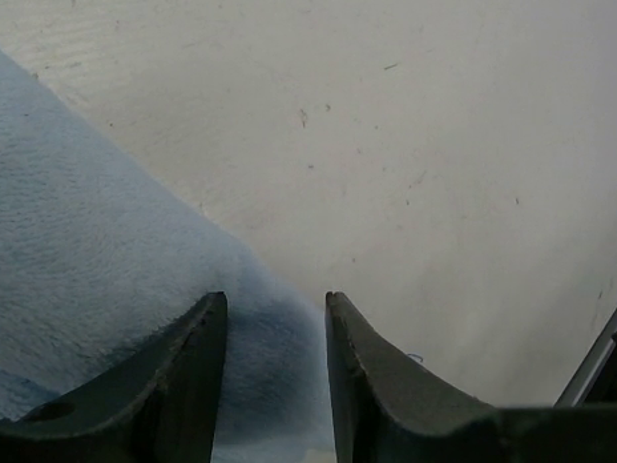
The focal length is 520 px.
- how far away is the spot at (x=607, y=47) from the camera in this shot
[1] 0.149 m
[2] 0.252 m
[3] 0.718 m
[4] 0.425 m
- 4
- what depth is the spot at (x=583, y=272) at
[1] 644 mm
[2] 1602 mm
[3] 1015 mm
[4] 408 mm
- 4
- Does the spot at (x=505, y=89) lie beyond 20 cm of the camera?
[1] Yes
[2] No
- 1
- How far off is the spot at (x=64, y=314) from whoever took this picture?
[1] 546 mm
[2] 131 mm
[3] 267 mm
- 2
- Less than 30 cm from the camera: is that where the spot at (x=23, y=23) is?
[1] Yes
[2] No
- 1
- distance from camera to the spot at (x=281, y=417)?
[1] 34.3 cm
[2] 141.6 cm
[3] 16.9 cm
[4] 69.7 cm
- 3
